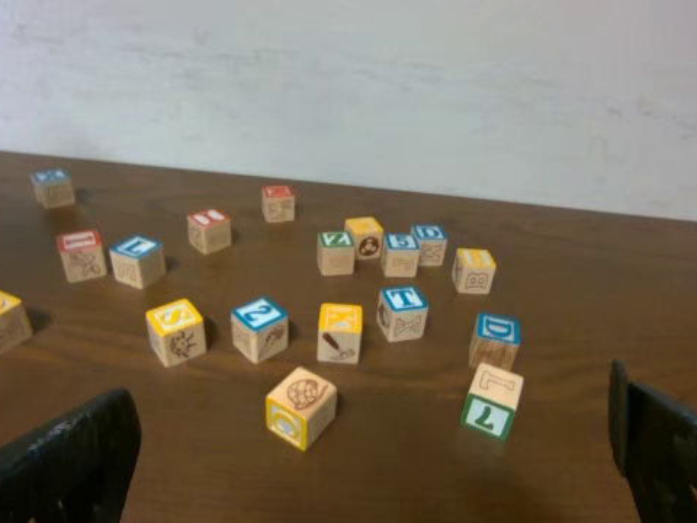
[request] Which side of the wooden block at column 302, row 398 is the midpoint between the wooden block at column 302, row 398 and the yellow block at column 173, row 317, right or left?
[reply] Left
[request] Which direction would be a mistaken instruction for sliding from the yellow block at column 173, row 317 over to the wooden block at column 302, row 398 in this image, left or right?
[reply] Left
